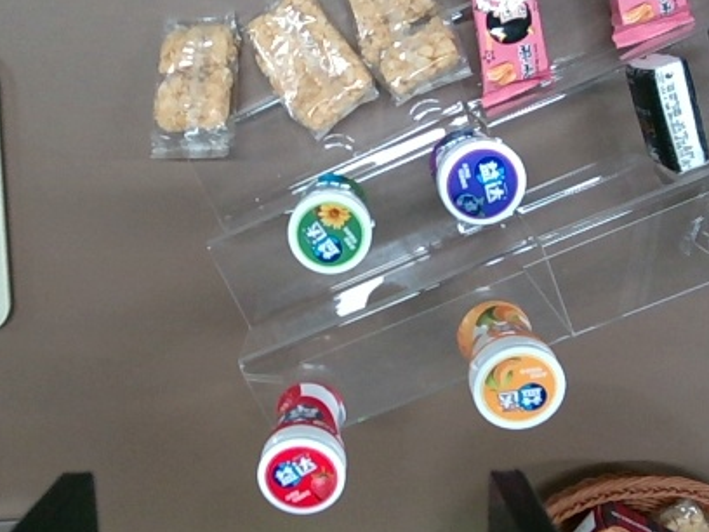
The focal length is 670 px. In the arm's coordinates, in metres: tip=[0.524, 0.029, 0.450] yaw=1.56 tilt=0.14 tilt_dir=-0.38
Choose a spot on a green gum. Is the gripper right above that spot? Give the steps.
Green gum: pixel (334, 230)
Going straight down, the gripper lands at: (350, 216)
Offset right in the picture ~ -0.011 m
Offset up in the picture ~ -0.009 m
Picture right, in the arm's axes = (cos(yaw), sin(yaw)) = (cos(1.56), sin(1.56)) = (0.011, 1.000)
Picture up, in the arm's axes = (-sin(yaw), cos(yaw)) = (-1.000, 0.011)
Move = offset right * picture right + offset up * picture up = -0.011 * (0.011, 1.000) + (-0.009) * (-1.000, 0.011) = (0.009, -0.011) m
Target = tip + move = (0.524, 0.029) + (0.009, -0.011) = (0.533, 0.018) m
Length of the move = sqrt(0.009**2 + (-0.011)**2) = 0.014 m
Lined up (within 0.02 m)? 0.014 < 0.02, so yes
